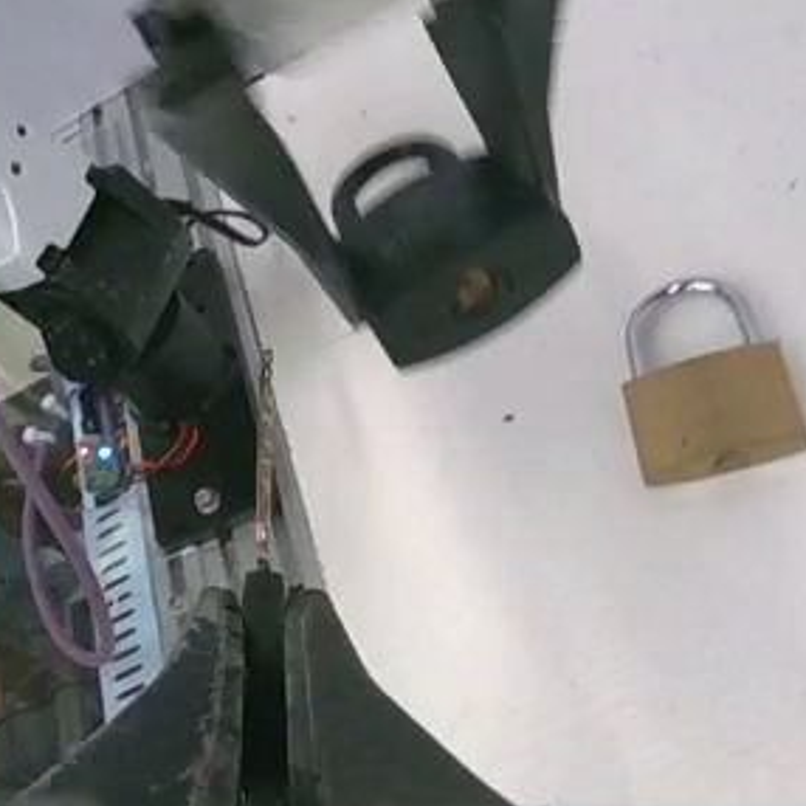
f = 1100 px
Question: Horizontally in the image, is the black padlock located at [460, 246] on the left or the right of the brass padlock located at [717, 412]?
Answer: Left

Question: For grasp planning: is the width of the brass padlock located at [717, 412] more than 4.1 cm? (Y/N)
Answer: Y

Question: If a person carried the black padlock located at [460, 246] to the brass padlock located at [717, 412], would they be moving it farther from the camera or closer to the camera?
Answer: Farther

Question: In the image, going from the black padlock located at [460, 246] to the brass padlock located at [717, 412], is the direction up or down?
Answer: Down

